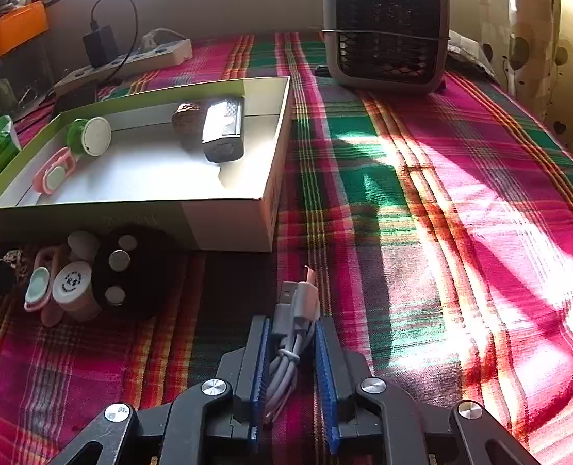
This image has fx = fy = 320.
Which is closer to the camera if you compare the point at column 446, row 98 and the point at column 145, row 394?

The point at column 145, row 394.

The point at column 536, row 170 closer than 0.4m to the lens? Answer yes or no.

Yes.

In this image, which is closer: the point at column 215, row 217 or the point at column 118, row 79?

The point at column 215, row 217.

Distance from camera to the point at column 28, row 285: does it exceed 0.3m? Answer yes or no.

No.

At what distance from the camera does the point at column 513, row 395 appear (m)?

0.096m.

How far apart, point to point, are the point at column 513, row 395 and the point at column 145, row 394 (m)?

0.158m.

